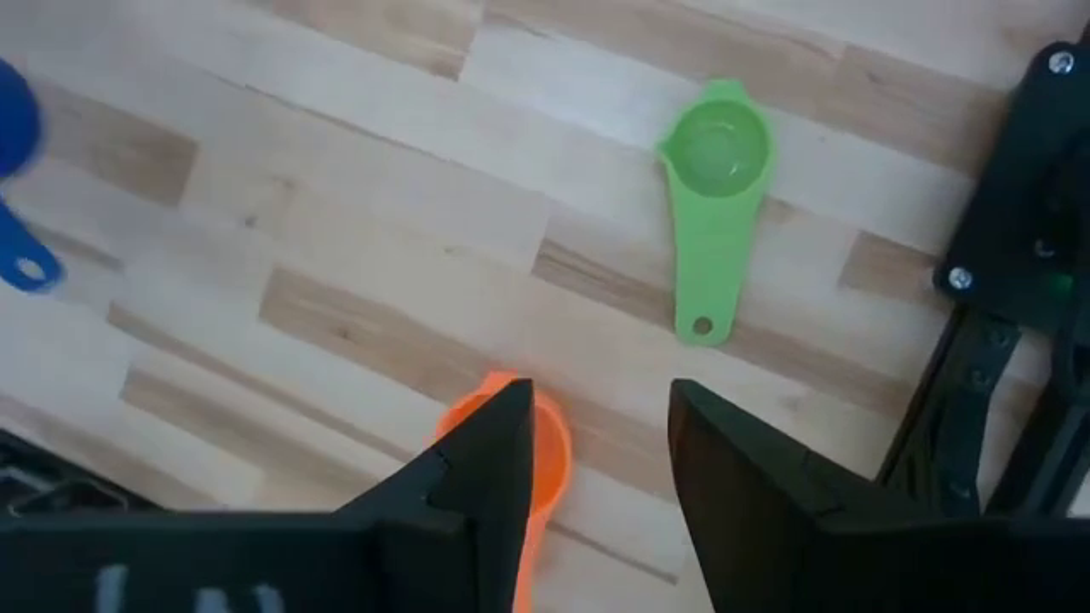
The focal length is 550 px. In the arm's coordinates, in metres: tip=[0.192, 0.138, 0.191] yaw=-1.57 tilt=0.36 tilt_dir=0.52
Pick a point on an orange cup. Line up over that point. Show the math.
Orange cup: at (550, 426)
Going straight down, the gripper lands at: (636, 326)
Offset right in the picture ≈ -0.043 m
Offset up in the picture ≈ -0.051 m
Picture right, in the arm's axes = (cos(yaw), sin(yaw)) = (cos(-1.57), sin(-1.57)) = (0.001, -1.000)
Picture up, in the arm's axes = (-sin(yaw), cos(yaw)) = (1.000, 0.001)
Move = offset right * picture right + offset up * picture up = -0.043 * (0.001, -1.000) + (-0.051) * (1.000, 0.001) = (-0.051, 0.043) m
Goal = tip + move = (0.192, 0.138) + (-0.051, 0.043) = (0.141, 0.181) m
Length of the move = sqrt((-0.051)^2 + 0.043^2) = 0.067 m
Lined up before moving (within 0.02 m)? 0.067 >= 0.02, so no
